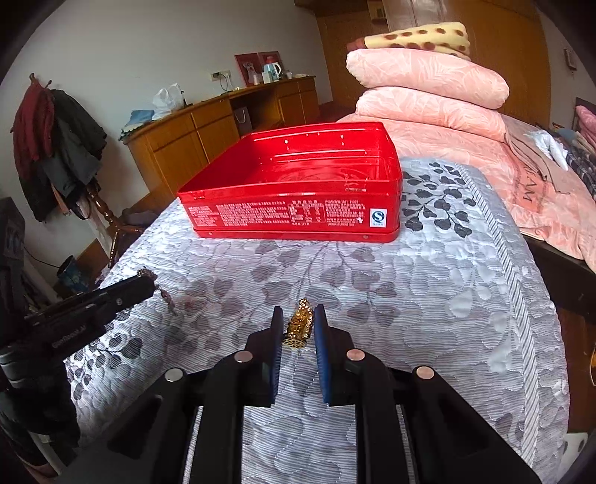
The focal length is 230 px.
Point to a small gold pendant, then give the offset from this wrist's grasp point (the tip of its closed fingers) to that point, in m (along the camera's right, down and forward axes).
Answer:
(298, 326), offset (-0.001, 0.004, -0.005)

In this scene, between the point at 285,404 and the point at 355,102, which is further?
the point at 355,102

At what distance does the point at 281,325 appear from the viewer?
10.9cm

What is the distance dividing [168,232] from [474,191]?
463 millimetres

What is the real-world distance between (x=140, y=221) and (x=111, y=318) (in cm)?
164.8

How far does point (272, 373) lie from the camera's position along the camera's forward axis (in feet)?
0.249

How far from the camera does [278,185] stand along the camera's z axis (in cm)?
19.9

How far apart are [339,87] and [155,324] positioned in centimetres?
432.5

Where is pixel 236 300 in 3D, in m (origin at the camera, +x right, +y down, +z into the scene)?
(-0.056, 0.042, 0.199)

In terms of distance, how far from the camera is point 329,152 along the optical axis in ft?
1.250

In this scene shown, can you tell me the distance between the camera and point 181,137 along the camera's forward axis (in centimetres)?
132.2

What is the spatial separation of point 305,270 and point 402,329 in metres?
0.102

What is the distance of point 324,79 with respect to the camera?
10.167 ft

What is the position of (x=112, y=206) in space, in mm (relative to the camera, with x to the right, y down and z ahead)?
(-1505, -387, 1383)

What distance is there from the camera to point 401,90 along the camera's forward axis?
643 millimetres

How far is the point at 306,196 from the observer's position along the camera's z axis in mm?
201

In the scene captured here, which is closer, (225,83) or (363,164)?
(363,164)

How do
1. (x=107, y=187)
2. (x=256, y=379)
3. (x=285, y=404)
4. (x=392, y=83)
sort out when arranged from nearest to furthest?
(x=256, y=379)
(x=285, y=404)
(x=392, y=83)
(x=107, y=187)
